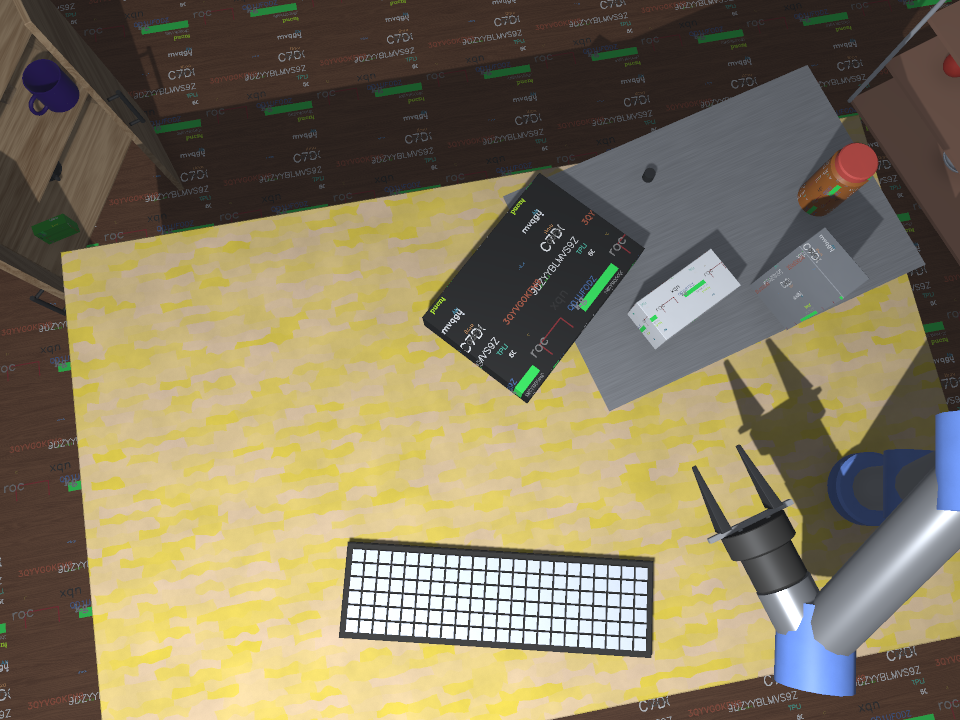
Of the pair the spot at (649,68) and the box at (532,287), the one farther out is the spot at (649,68).
Measured from the camera, the keyboard at (497,599) is 1058 millimeters away.
Relative to the camera, the jar at (838,179) sits at a depth of 1067 millimeters.
